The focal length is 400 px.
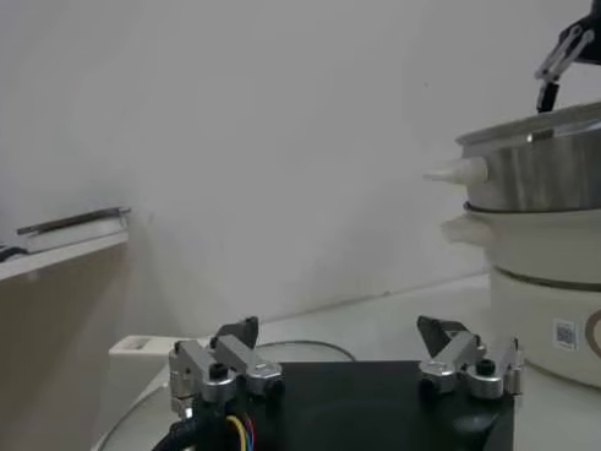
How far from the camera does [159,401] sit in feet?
1.668

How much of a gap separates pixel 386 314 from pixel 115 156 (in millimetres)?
531

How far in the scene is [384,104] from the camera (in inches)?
25.35

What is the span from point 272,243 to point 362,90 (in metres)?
0.294

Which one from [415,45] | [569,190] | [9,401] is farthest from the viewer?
[9,401]

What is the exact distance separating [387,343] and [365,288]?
18.8cm

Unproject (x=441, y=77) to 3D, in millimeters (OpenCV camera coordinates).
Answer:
(223, -233, 627)

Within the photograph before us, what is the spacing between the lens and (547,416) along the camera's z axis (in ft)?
1.003

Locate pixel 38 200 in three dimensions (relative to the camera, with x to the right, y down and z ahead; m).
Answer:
(-0.474, -0.045, 0.745)

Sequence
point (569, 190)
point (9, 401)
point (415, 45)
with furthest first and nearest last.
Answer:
point (9, 401)
point (415, 45)
point (569, 190)

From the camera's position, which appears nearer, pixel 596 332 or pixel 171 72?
pixel 596 332

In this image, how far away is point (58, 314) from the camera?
0.772 meters

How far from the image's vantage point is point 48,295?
0.769 m

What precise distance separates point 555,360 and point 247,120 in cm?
54.6

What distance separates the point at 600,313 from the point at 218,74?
2.016 feet

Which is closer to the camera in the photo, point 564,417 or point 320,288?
point 564,417

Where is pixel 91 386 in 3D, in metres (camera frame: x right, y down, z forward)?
(-0.402, 0.309, 0.783)

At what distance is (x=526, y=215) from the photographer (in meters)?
0.303

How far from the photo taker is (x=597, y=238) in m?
0.270

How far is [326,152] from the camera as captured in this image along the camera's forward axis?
0.666 metres

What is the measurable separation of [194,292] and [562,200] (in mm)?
605

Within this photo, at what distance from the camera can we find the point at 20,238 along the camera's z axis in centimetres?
75.5
